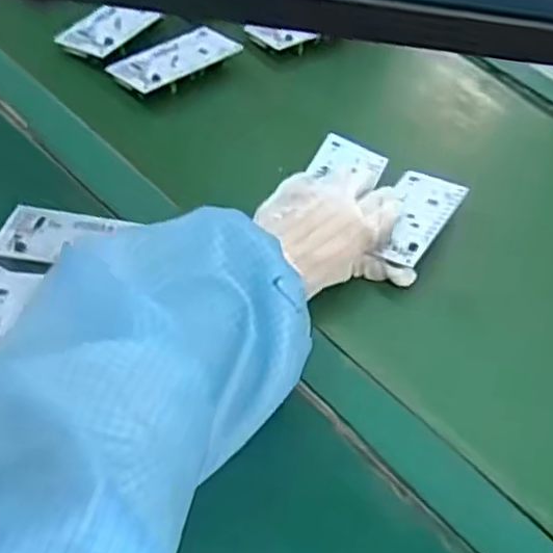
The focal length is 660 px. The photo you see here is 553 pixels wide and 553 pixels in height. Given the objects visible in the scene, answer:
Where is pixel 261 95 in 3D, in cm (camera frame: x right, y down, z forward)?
(-1.4, -17.9, 69.2)

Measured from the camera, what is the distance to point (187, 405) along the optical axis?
307 millimetres

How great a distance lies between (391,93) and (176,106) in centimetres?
22.6

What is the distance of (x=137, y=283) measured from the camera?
0.345m

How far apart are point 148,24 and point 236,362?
0.389 meters

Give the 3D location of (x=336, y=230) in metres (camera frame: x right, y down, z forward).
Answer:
(0.041, -0.031, 0.453)

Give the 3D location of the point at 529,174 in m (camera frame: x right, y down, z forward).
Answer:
(0.271, -0.109, 0.706)

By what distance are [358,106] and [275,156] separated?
0.331 feet

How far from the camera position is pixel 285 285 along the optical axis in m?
0.394

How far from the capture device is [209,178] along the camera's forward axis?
0.702 metres

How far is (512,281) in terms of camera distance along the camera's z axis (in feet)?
2.439

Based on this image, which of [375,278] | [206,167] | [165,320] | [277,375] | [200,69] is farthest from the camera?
[206,167]

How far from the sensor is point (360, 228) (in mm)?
461

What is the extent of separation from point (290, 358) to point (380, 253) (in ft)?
0.463

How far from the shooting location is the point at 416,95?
28.16 inches

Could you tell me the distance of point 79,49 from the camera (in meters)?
0.631

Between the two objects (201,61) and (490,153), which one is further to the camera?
(490,153)

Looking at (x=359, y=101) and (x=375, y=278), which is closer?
(x=375, y=278)

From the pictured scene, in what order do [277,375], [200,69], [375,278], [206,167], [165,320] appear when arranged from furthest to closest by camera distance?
[206,167] > [200,69] > [375,278] > [277,375] > [165,320]

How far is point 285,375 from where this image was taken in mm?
393

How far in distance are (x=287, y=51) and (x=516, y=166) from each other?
0.266 meters

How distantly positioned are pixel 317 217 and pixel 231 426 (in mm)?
157

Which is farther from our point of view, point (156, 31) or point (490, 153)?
point (490, 153)
